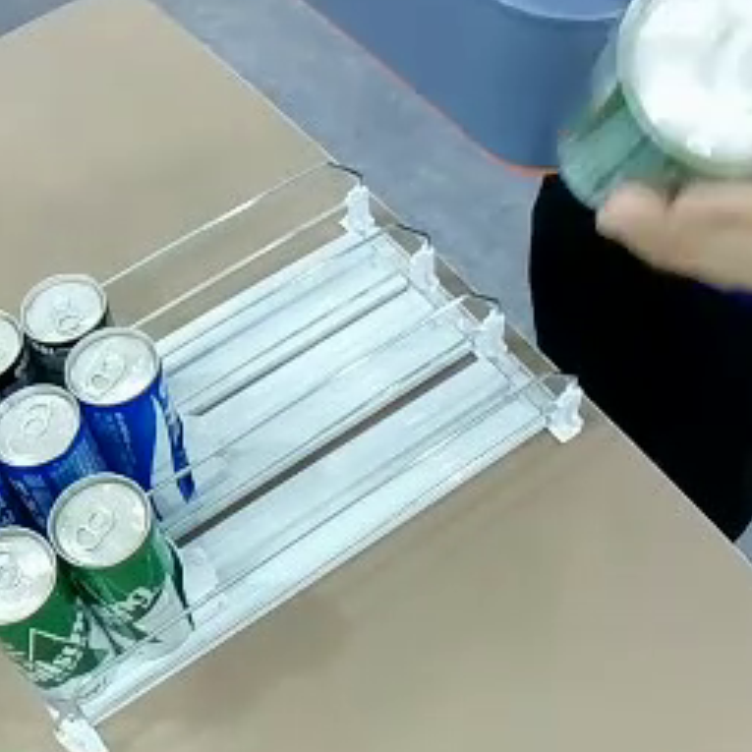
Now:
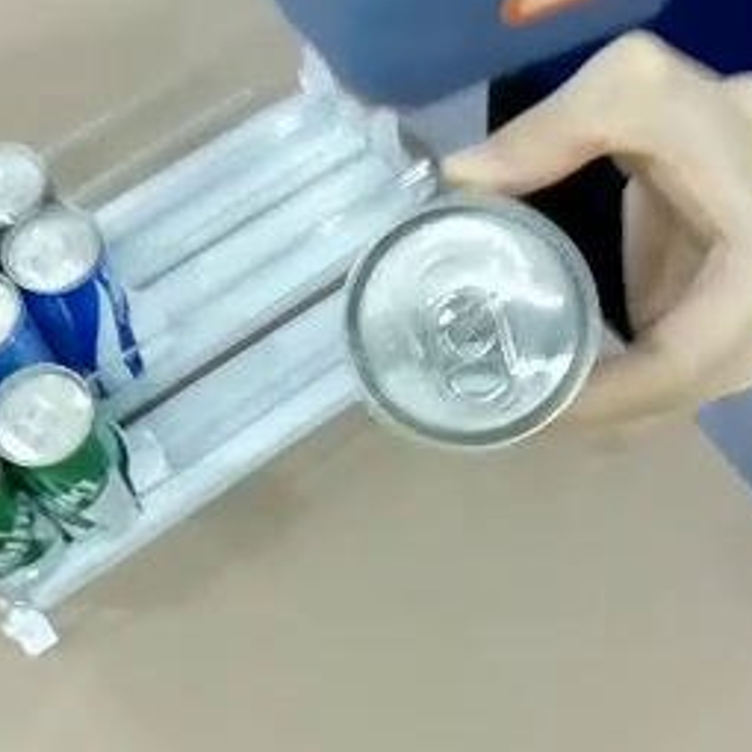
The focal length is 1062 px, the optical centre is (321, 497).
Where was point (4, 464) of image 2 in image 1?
[63, 566]
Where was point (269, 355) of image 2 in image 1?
[317, 480]
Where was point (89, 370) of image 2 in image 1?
[145, 487]
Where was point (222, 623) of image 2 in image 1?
[271, 737]
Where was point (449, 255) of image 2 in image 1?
moved
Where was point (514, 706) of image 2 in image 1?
out of view
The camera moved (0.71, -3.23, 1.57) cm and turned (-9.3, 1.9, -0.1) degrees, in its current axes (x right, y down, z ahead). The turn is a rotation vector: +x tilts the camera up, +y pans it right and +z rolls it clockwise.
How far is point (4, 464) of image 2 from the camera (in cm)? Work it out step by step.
In image 1: (63, 566)
Lens distortion: too large to triangulate
Depth by eye ≈ 48.9 cm
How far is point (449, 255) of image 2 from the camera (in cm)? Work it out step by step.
In image 1: it moved, so can't triangulate
Depth by eye ≈ 25.5 cm
